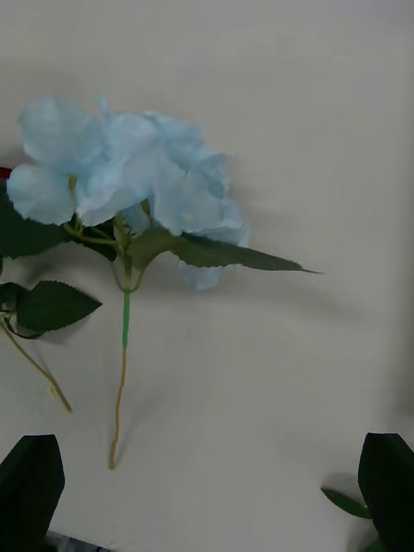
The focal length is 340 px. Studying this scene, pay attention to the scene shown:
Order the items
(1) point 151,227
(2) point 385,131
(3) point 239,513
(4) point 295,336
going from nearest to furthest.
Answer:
1. (1) point 151,227
2. (2) point 385,131
3. (4) point 295,336
4. (3) point 239,513

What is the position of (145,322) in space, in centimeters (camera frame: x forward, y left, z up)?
(28.9, 4.9, -3.8)

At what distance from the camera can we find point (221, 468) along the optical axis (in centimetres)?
29.8

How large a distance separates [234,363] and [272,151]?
0.548ft

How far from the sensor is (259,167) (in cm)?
24.8

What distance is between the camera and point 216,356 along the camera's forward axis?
281mm

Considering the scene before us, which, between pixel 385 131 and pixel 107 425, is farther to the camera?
pixel 107 425

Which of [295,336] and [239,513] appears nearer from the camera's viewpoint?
[295,336]

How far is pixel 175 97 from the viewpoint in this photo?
0.252m

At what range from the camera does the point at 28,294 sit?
288 millimetres

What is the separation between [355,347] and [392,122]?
160mm

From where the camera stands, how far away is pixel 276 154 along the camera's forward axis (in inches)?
9.59

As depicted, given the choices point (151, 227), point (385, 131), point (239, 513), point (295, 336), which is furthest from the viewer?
point (239, 513)

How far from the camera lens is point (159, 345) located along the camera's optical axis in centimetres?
29.0

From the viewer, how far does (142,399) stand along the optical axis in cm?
30.3

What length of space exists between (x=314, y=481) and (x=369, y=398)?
0.088 m

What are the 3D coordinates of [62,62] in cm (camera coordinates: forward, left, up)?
(26.6, 11.1, 17.1)

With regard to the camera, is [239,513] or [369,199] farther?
[239,513]

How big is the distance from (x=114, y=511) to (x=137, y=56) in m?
0.410

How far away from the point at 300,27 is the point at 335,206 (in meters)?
0.123

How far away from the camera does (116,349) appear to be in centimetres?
30.0

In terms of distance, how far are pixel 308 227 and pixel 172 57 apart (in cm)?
16.0

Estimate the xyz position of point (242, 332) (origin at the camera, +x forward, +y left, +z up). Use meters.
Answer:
(0.272, -0.032, -0.044)
